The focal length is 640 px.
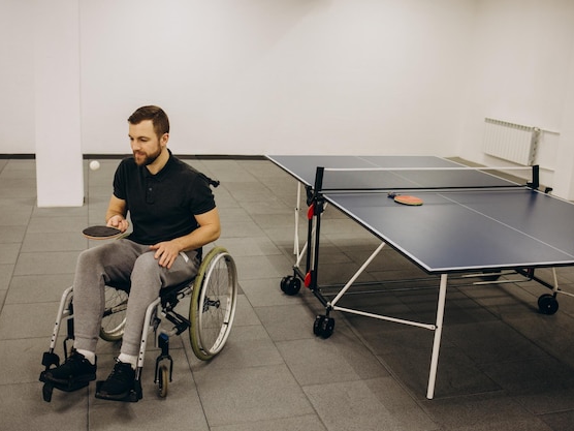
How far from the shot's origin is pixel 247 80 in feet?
26.2

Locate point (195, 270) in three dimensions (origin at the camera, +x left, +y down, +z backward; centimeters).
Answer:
(39, 23, -276)

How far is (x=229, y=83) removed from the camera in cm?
794

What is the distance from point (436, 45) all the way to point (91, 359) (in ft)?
23.8

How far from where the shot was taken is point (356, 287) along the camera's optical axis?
392cm

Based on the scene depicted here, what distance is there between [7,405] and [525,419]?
2.06 meters

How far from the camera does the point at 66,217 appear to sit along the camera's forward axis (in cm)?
512

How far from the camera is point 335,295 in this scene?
3.81 metres

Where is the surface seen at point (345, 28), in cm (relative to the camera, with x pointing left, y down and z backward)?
(-74, -238, -819)

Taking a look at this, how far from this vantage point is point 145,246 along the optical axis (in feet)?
9.08

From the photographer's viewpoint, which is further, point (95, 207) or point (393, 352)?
point (95, 207)

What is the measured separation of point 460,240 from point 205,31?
5.65 metres

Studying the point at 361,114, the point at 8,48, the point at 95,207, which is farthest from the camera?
the point at 361,114

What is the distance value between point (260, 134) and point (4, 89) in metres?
3.00

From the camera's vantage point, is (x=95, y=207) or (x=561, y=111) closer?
(x=95, y=207)

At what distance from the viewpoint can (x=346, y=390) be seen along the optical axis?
2766 mm

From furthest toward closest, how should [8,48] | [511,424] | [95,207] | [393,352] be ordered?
1. [8,48]
2. [95,207]
3. [393,352]
4. [511,424]

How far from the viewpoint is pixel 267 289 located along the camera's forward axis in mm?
3855

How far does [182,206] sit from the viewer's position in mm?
2729

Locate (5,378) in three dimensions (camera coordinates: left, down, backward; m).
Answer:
(1.18, 0.68, -2.71)

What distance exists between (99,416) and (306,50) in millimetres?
6365

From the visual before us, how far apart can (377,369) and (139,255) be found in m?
1.19

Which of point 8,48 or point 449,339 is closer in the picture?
point 449,339
